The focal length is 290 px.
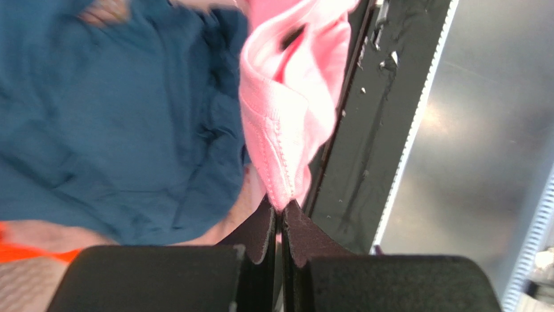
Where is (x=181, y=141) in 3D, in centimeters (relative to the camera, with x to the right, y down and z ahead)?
(-10.0, -1.5, 30.6)

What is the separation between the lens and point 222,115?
0.310 metres

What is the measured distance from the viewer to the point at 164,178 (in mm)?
306

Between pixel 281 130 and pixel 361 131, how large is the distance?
1.063 ft

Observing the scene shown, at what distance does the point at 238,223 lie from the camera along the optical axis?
349 mm

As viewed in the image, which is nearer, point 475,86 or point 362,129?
point 362,129

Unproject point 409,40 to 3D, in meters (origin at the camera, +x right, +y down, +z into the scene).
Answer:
(0.193, -0.168, 0.416)

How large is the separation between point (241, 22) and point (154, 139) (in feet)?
0.459

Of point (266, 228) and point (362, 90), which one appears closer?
point (266, 228)

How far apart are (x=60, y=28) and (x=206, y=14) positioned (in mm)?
110

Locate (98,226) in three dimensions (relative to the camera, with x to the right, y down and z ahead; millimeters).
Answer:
(-181, 71, 293)

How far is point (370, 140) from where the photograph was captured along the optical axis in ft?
1.392

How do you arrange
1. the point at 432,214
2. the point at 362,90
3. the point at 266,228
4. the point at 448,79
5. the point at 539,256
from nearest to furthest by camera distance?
the point at 266,228, the point at 362,90, the point at 448,79, the point at 432,214, the point at 539,256

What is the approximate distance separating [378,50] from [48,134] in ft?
1.302

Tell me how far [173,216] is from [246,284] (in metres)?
0.307

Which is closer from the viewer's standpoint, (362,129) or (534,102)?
(362,129)

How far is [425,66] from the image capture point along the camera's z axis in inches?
16.93

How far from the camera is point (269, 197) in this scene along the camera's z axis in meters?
0.125

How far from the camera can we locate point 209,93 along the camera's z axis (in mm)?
304

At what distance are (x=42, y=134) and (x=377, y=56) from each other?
0.398 metres

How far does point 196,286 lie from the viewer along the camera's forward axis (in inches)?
1.22

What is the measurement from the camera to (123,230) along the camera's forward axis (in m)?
0.311

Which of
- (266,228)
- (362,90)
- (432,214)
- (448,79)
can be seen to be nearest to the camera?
(266,228)
